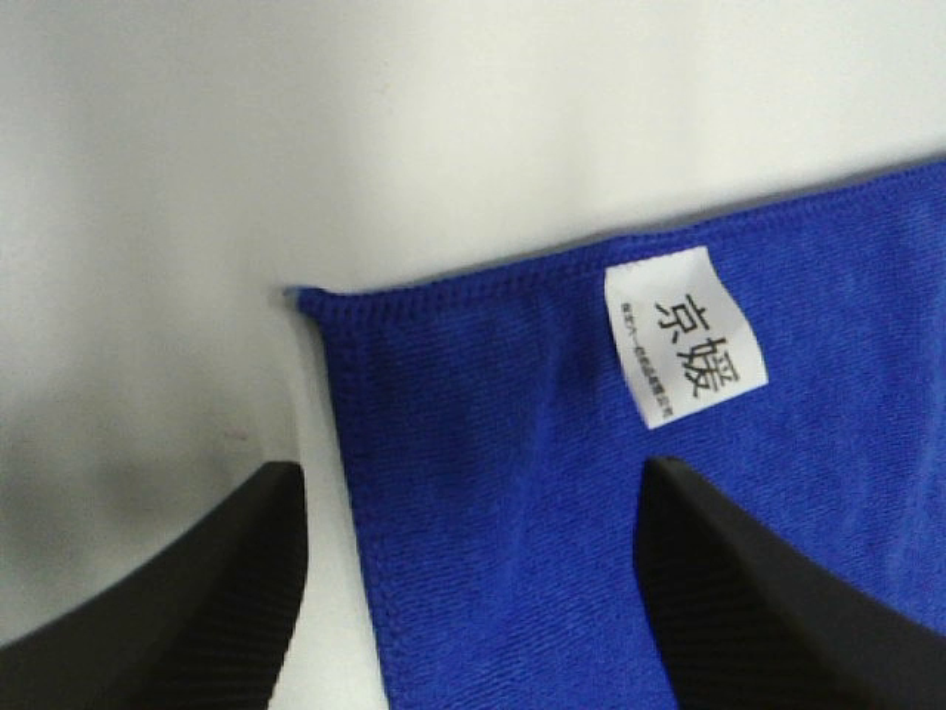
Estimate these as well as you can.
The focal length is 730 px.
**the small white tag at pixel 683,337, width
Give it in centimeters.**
Approximately 2.5 cm.

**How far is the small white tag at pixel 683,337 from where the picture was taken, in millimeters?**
Estimated at 144 mm.

